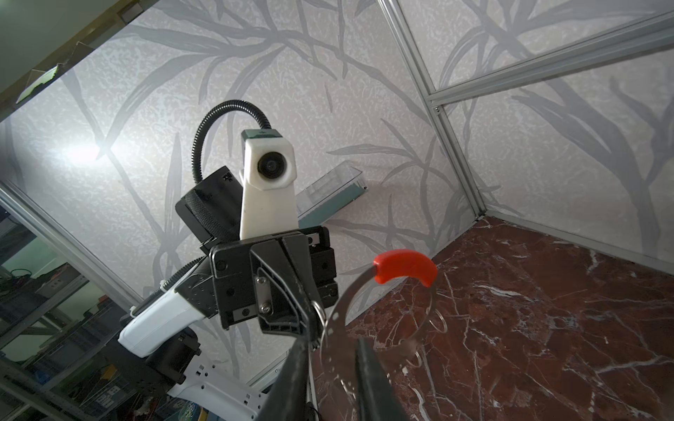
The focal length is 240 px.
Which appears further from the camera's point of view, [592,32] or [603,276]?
[603,276]

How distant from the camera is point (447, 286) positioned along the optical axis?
2.131 feet

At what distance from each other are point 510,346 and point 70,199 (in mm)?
1062

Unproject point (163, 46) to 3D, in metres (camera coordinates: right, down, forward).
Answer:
(-0.396, -0.374, 0.568)

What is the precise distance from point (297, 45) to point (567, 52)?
0.55 m

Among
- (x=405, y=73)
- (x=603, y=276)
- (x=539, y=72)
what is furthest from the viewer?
(x=405, y=73)

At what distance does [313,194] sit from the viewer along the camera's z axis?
695mm

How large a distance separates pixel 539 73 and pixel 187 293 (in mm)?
622

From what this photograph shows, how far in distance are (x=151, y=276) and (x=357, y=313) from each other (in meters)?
0.63

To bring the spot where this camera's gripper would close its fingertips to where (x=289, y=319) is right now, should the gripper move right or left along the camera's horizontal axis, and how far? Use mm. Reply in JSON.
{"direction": "left", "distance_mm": 25}

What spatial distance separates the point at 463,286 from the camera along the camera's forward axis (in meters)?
0.62

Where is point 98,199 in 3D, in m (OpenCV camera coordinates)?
(-0.600, -0.031, 0.618)

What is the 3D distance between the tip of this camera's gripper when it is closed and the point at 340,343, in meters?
0.03

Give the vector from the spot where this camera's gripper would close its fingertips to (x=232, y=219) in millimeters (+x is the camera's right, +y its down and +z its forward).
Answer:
(-97, -44, 150)

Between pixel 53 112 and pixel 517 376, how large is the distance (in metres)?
1.11

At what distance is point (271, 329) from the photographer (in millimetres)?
174

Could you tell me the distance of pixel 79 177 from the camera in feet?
1.96

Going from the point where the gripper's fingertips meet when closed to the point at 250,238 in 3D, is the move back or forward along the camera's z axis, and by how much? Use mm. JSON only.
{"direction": "forward", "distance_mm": 105}

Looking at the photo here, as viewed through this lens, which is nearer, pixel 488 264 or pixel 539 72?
pixel 539 72

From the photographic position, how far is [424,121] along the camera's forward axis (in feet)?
2.41

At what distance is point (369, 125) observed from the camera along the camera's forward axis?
0.71 metres

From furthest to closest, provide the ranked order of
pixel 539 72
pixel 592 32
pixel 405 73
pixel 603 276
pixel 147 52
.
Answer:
pixel 405 73
pixel 147 52
pixel 603 276
pixel 539 72
pixel 592 32

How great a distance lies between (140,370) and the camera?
0.35m

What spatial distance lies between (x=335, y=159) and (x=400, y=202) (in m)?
0.26

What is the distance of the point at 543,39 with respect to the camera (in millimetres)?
400

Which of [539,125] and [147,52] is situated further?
[147,52]

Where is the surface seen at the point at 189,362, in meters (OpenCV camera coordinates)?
(-0.236, 0.240, 0.404)
